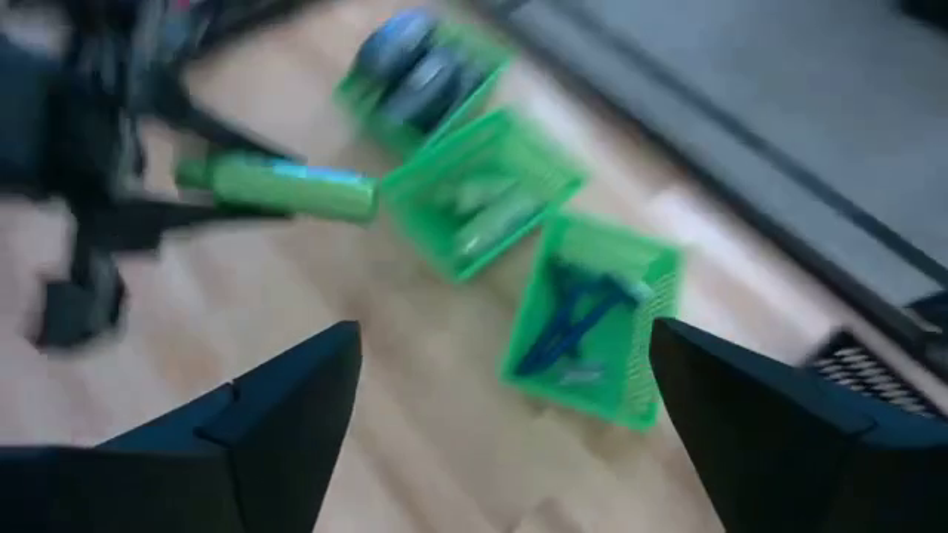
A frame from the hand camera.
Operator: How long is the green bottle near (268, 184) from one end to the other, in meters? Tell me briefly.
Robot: The length of the green bottle near (268, 184) is about 0.095 m.
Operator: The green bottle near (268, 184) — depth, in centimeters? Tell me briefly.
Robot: The estimated depth of the green bottle near (268, 184) from the camera is 22.4 cm.
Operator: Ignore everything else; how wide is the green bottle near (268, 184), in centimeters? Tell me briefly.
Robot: A gripper closing on the green bottle near (268, 184) needs an opening of about 2.3 cm.
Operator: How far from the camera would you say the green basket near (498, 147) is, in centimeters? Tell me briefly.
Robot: From the lens, the green basket near (498, 147) is about 47.2 cm away.
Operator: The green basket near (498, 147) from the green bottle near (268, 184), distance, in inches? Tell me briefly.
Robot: The distance from the green basket near (498, 147) to the green bottle near (268, 184) is 11.3 in.
